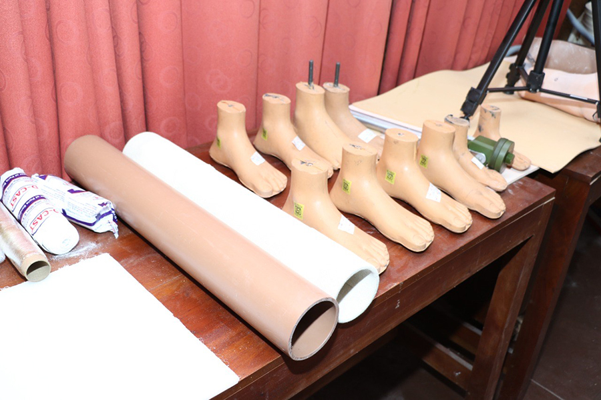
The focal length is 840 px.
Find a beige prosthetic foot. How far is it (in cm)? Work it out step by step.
Position in the image: (326, 213)
Endpoints: (292, 163), (382, 271)
Span in the image = sqrt((382 - 292)^2 + (271 - 163)^2) = 141 px
Physical span: about 24.8 cm
Distance = focal length * physical span / span in the image = 840 * 24.8 / 141 = 147.7 cm
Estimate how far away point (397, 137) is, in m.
1.592
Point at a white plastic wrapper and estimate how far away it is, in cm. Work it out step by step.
Position in the image: (79, 204)
Endpoints: (32, 176), (117, 228)
Span in the image = sqrt((117 - 32)^2 + (228 - 176)^2) = 100 px
Physical span: about 17.8 cm
Distance = focal length * physical span / span in the image = 840 * 17.8 / 100 = 149.5 cm
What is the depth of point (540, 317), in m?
2.035
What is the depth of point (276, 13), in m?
1.936
